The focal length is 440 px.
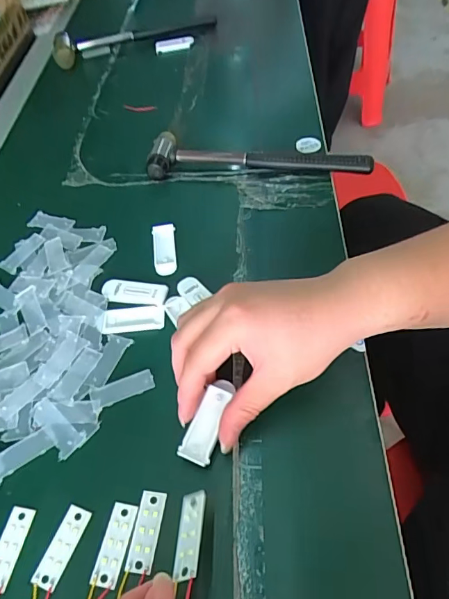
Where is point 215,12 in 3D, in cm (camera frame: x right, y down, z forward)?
(-1.9, -63.2, 96.6)

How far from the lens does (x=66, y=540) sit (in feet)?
0.913

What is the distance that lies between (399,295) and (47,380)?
26.4 cm

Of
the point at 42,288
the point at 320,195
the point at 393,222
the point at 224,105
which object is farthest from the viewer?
the point at 224,105

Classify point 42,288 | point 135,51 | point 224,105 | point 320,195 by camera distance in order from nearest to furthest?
point 42,288 → point 320,195 → point 135,51 → point 224,105

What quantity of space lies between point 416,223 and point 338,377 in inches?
12.19

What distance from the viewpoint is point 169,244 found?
41.5 cm

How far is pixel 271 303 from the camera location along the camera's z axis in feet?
0.906

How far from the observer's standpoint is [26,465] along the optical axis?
30.7 cm

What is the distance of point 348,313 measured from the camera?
28.0 cm

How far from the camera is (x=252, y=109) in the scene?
140.8cm

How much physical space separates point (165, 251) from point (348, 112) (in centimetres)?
179.5

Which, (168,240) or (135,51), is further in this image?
(135,51)

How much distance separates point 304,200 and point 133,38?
42.4cm

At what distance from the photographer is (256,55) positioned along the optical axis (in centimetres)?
112.5

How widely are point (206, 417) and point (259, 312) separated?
87 mm

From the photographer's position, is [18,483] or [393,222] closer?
[18,483]

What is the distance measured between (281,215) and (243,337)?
0.203 m

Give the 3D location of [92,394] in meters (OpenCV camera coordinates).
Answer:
(-0.100, 0.072, 0.333)

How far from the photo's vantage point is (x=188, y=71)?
2.016ft

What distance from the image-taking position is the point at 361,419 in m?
0.308

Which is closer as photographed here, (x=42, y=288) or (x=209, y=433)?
(x=209, y=433)

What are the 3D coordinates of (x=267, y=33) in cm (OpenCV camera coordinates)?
(10.1, -61.8, 101.9)
